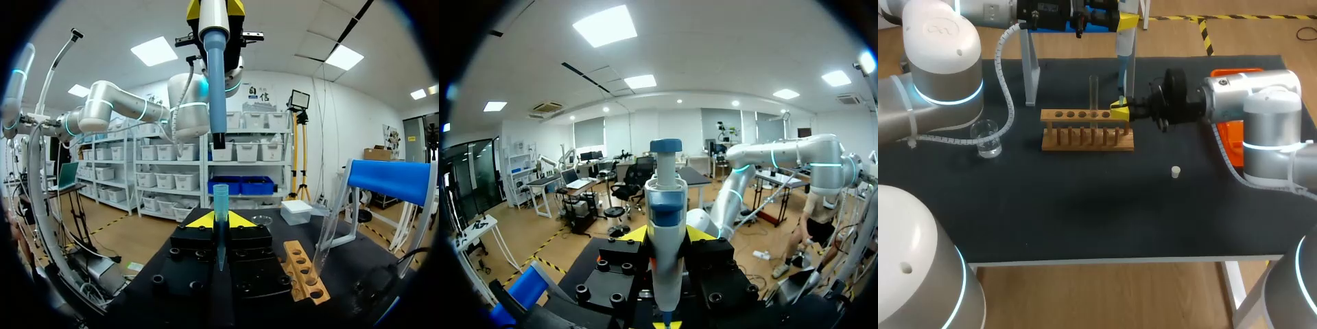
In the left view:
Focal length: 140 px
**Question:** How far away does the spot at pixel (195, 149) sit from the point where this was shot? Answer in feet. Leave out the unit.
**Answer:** 6.6

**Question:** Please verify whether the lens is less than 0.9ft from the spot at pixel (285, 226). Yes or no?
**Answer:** no

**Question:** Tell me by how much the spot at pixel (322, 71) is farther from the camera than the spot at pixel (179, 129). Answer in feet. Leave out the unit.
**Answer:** 5.1

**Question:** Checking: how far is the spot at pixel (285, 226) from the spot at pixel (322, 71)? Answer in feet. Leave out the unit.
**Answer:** 9.6

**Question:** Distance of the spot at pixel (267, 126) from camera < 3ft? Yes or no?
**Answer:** no

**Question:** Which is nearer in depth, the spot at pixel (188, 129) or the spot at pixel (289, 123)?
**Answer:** spot at pixel (188, 129)

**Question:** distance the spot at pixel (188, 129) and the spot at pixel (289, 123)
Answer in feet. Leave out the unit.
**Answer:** 5.8

